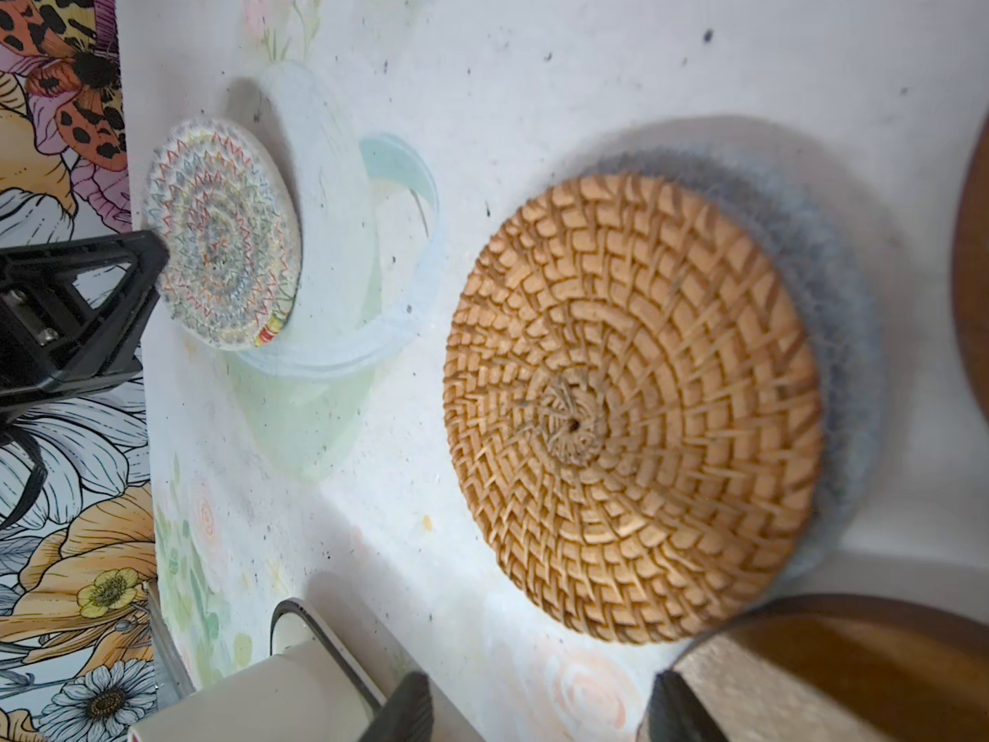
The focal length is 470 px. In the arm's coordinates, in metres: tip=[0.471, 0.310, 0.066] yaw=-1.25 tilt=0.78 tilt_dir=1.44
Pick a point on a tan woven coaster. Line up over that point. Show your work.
Tan woven coaster: at (631, 404)
Where the gripper would land: (617, 629)
Offset right in the image ≈ 0.002 m
Offset up in the image ≈ 0.052 m
Image right, in the arm's axes = (cos(yaw), sin(yaw)) = (cos(-1.25), sin(-1.25)) = (0.315, -0.949)
Image up, in the arm's axes = (-sin(yaw), cos(yaw)) = (0.949, 0.315)
Move = offset right × image right + offset up × image up = 0.002 × (0.315, -0.949) + 0.052 × (0.949, 0.315) = (0.050, 0.014) m
Goal = tip + move = (0.471, 0.310) + (0.050, 0.014) = (0.521, 0.324) m
Distance to move = √(0.050² + 0.014²) = 0.052 m
Lined up before moving (within 0.02 m)? 0.052 ≥ 0.02, so no
